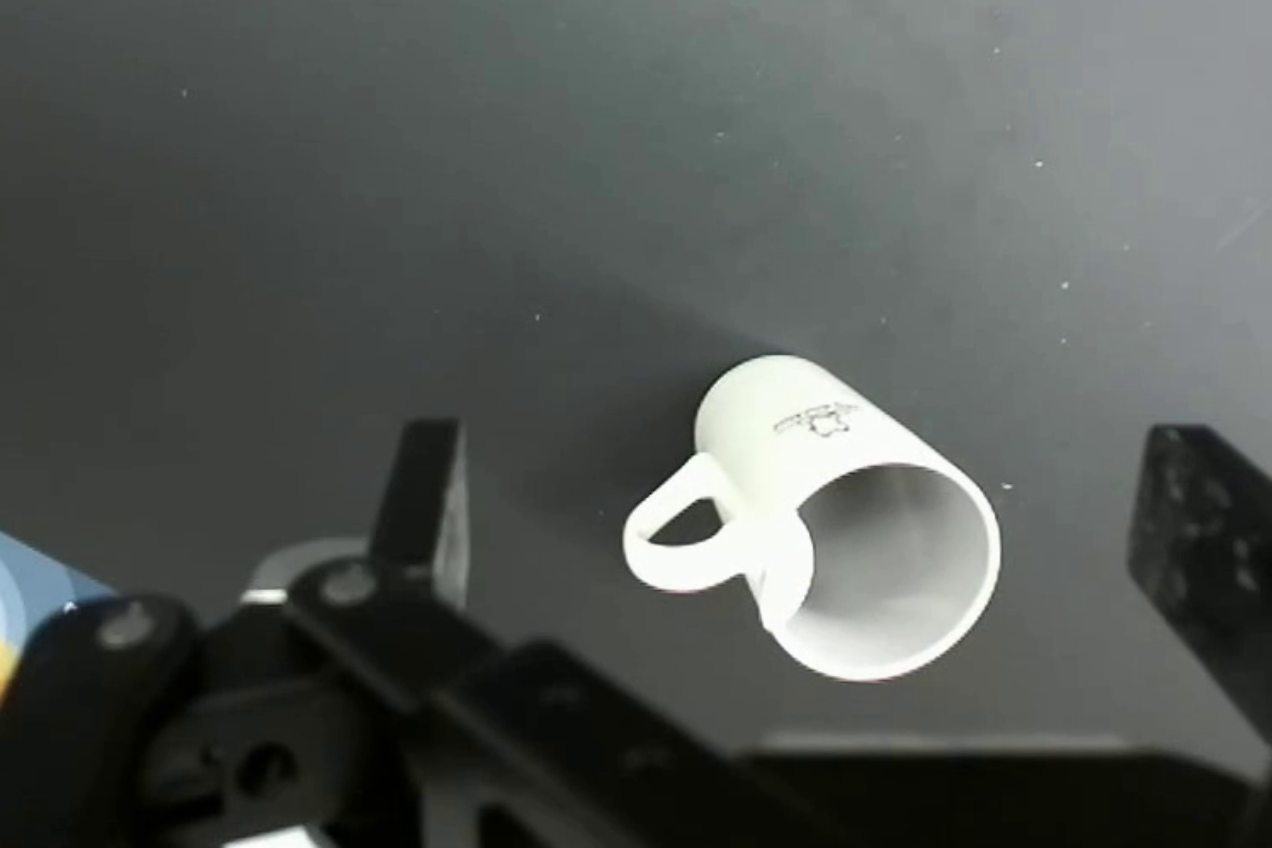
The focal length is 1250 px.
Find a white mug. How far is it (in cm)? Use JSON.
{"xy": [783, 570], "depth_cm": 41.5}
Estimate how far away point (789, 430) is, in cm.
44.6
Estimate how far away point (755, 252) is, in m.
0.516
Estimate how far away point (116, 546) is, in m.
0.515
